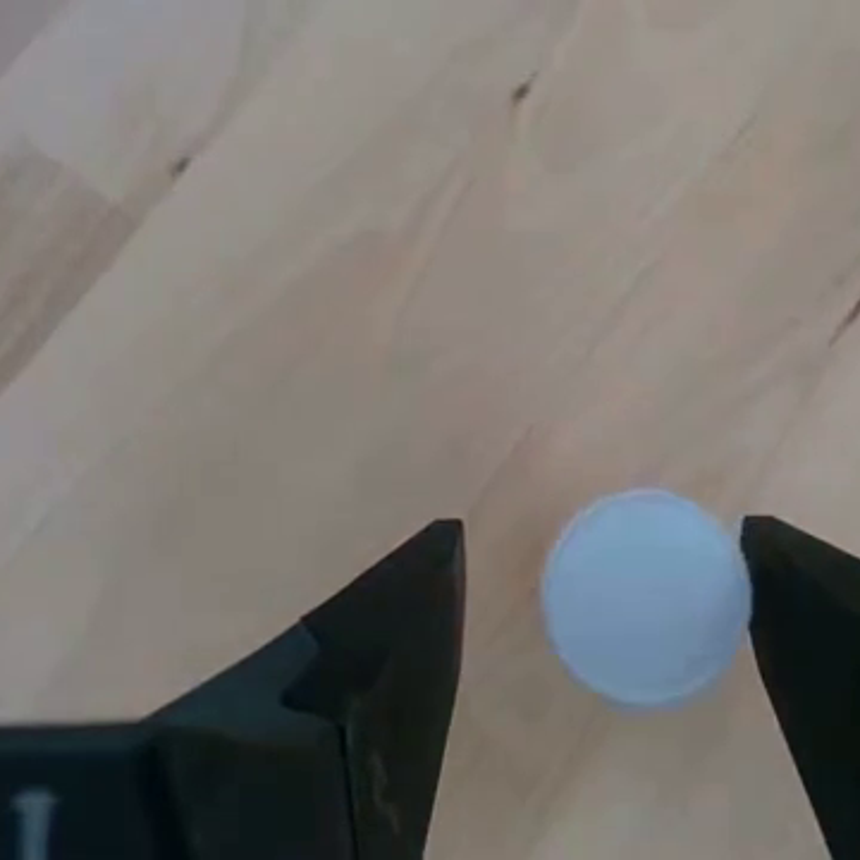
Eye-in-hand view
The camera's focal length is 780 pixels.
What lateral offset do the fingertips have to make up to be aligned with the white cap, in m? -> 0.003 right
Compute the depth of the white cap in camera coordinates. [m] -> 0.096
